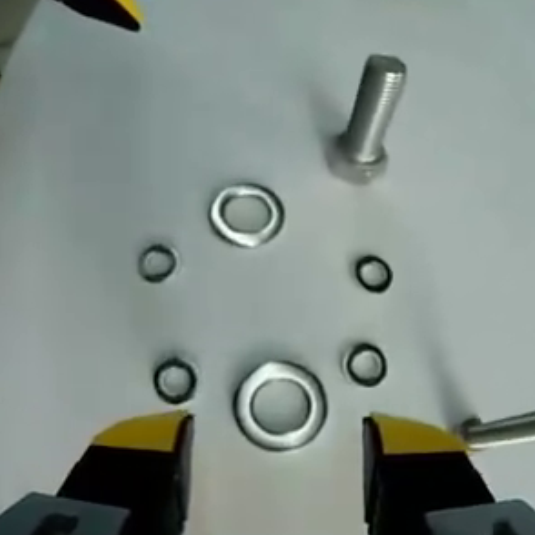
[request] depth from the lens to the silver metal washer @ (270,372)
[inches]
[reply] 5.7 in
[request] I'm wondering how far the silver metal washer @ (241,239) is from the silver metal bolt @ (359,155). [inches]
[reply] 2.8 in
